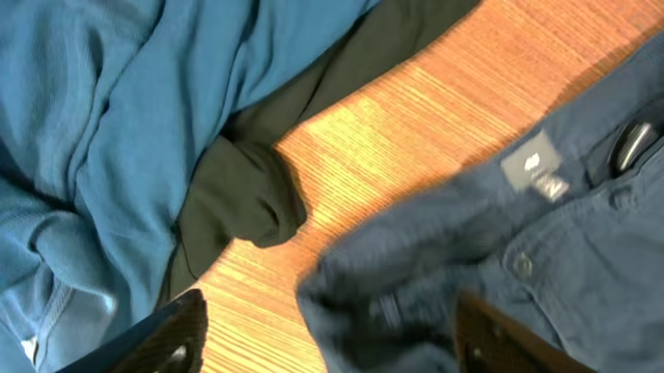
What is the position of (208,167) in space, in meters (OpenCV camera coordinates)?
(-0.079, -0.013, 0.212)

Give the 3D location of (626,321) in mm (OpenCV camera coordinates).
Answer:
(231, 106, 263)

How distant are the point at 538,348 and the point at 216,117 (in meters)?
0.193

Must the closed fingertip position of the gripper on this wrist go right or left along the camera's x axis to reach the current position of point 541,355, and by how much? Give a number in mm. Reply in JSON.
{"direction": "right", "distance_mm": 38}

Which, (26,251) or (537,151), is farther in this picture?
(537,151)

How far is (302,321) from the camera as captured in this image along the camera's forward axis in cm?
28.9

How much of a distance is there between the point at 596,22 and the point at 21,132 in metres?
0.378

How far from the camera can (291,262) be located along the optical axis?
0.272m

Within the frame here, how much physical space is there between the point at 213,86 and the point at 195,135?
0.031 m

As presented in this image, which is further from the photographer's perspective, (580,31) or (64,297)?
(580,31)

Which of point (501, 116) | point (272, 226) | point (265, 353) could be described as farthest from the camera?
point (265, 353)

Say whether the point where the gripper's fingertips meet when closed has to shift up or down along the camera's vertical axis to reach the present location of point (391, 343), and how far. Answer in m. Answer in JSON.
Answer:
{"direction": "down", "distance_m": 0.089}

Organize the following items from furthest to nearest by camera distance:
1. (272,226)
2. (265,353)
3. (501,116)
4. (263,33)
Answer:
(265,353) > (501,116) > (272,226) > (263,33)

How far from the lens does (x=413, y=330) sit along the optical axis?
10.44 inches

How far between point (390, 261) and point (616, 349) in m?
0.197

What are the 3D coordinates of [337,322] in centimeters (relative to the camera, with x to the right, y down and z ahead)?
(0.4, 10.6, 26.2)

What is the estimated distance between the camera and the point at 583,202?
9.87 inches

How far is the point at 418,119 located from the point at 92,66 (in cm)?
20.8

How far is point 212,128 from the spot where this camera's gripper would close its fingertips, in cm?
15.0

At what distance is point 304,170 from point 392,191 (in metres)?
0.070

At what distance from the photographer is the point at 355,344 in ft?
0.856

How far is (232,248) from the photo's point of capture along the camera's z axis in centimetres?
26.5

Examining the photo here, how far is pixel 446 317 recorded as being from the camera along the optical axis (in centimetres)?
26.4

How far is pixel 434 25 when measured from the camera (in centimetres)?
21.5

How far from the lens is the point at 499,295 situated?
26.5 cm

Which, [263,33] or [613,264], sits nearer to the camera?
[263,33]

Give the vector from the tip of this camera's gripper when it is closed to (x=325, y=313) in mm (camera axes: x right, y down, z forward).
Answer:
(-5, 65, 167)
